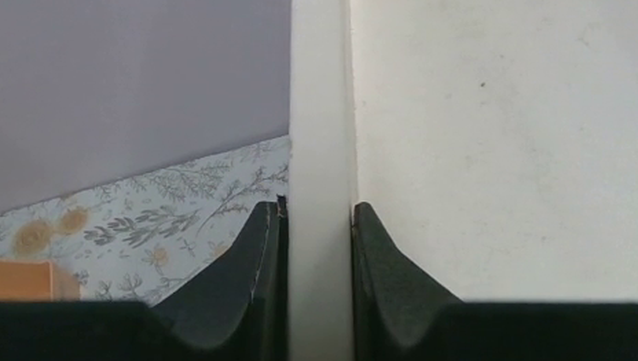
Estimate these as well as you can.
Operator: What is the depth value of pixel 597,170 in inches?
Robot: 6.8 inches
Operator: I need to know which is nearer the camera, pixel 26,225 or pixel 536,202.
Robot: pixel 536,202
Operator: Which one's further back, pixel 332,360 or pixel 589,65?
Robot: pixel 589,65
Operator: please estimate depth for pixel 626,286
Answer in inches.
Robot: 6.4 inches
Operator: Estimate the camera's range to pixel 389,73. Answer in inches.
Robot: 6.9 inches
